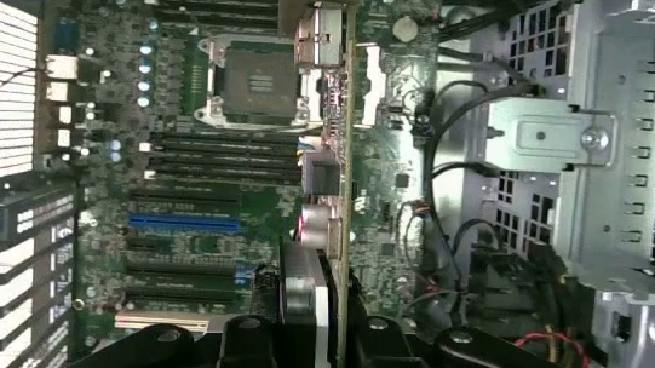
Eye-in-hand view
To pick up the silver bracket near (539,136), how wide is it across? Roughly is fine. 0.05 metres
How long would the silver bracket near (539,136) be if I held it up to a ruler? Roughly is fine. 0.09 metres
